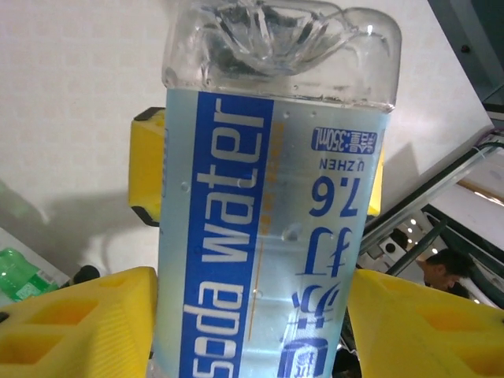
**Determine where the frosted white-capped bottle lies with respect to the gripper's fingertips, reporting x, y, z in mm with camera axes x forward, y right, z up.**
[-31, 6, 51]

**What is the position of the blue label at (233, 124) relative to the gripper's fingertip point, as x, y, z in mm with camera axes x forward, y right, z up?**
[-30, -5, 43]

